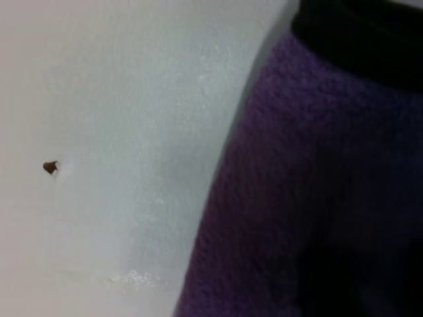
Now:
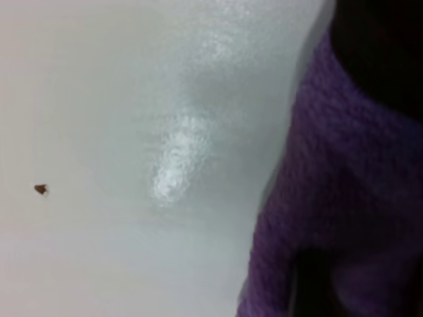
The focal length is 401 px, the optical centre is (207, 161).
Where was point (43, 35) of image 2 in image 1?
out of view
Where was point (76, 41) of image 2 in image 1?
out of view
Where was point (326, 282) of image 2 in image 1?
on the gripper
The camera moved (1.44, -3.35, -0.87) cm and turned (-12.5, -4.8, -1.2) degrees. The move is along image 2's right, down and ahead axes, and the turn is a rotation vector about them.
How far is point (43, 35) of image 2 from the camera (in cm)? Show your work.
Match in image 1: out of view, so can't triangulate
Estimated depth ≈ 9.7 cm
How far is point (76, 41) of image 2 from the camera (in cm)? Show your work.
Match in image 1: out of view, so can't triangulate
Estimated depth ≈ 9.7 cm
